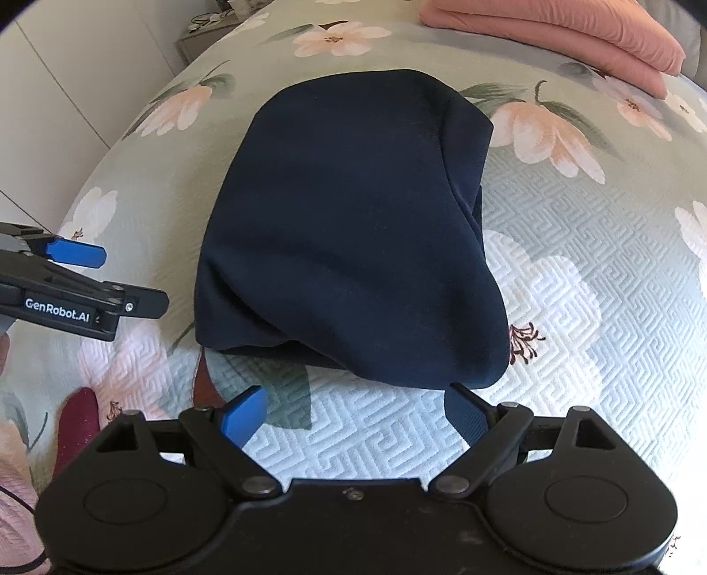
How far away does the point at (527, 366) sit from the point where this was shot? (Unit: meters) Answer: 0.234
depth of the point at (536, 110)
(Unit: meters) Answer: 0.353
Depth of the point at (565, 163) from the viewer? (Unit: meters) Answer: 0.308
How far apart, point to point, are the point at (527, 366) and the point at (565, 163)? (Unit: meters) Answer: 0.259
